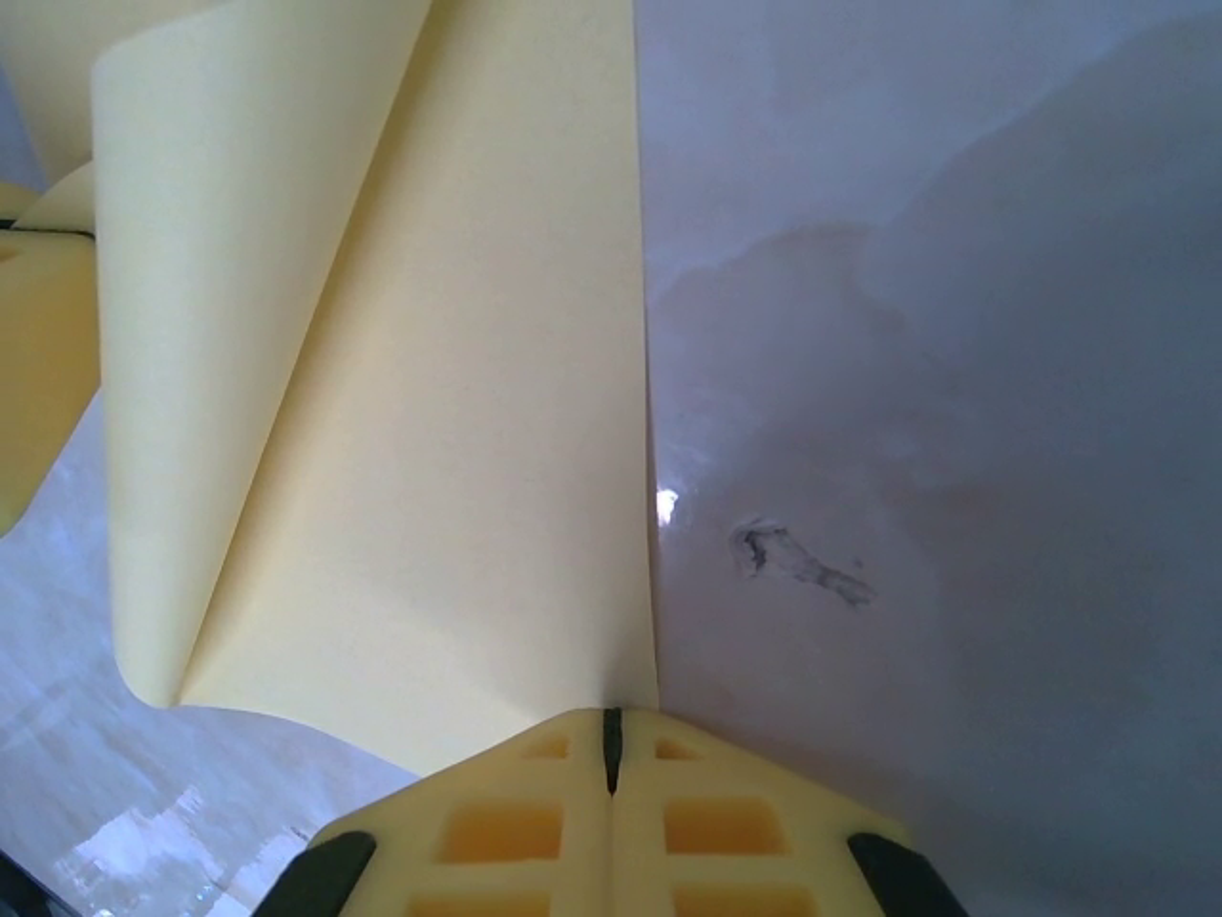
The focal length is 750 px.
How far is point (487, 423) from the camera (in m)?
0.086
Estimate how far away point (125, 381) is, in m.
0.087
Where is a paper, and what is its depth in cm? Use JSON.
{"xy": [426, 587], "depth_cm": 10.2}
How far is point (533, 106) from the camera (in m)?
0.069
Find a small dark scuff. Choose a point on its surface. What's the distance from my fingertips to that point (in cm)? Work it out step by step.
Where the fingertips would meet: at (616, 750), depth ≈ 9.3 cm
Small dark scuff: at (766, 549), depth ≈ 7.4 cm
Forward = object depth - fingertip depth = 7.4 - 9.3 = -1.9 cm
Right of the fingertips ≈ 1.5 cm
Down from the fingertips ≈ -2.7 cm
Straight-line distance = √(forward² + right² + down²) = √((-1.9)² + 1.5² + (-2.7)²) = 3.6 cm
